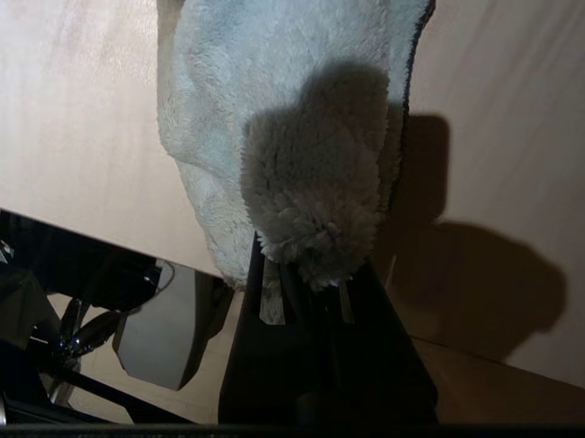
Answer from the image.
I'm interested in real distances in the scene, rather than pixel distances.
point-to-point distance the point at 89,135–the point at 501,304 - 23 cm
the point at 56,115 distance from lens - 18 cm
the point at 56,115 to the point at 528,409 dist - 30 cm
the point at 528,409 camera range - 24 cm
